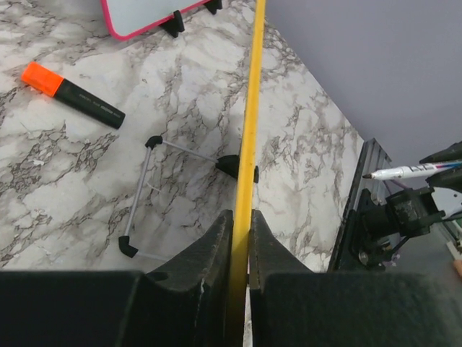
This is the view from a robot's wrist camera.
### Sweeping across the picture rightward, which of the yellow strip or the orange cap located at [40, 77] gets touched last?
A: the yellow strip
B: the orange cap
A

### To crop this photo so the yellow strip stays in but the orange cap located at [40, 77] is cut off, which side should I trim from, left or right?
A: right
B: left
B

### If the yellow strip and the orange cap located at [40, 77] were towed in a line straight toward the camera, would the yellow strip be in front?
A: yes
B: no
A

